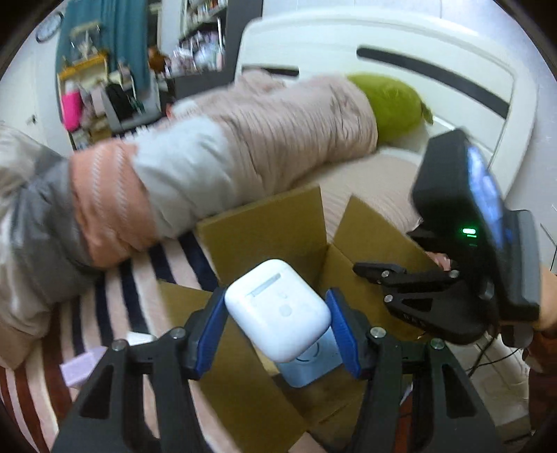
### What's the camera's distance to the surface at (422, 128)? Measure in mm. Tell me briefly.
I'd say 446 mm.

### Camera distance of the open cardboard box at pixel (264, 230)? Measure in mm. Tell me briefly.
The camera is 206 mm from the open cardboard box at pixel (264, 230).

### Depth estimate for the surface at (327, 64), please. Measure in mm. Tell me briefly.
Roughly 618 mm.

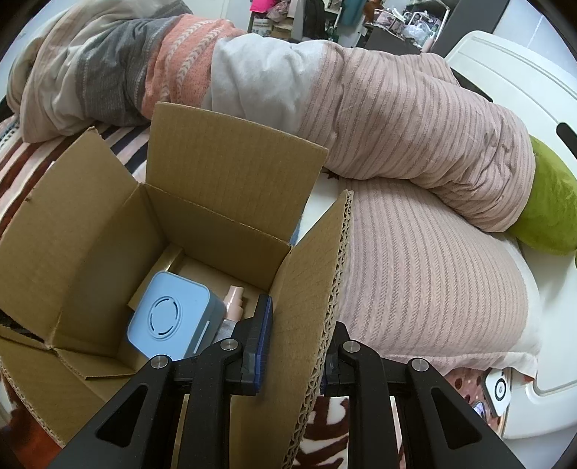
### What's the camera's distance to the surface at (130, 153)? Measure in mm. Tell me briefly.
I'd say 311 mm.

### Camera distance of the cardboard box at pixel (228, 176)? Measure in mm. Tell me briefly.
The camera is 143 mm from the cardboard box at pixel (228, 176).

### Depth estimate for the blue speaker at pixel (173, 321), please. Measure in mm. Tell me briefly.
Roughly 167 mm.

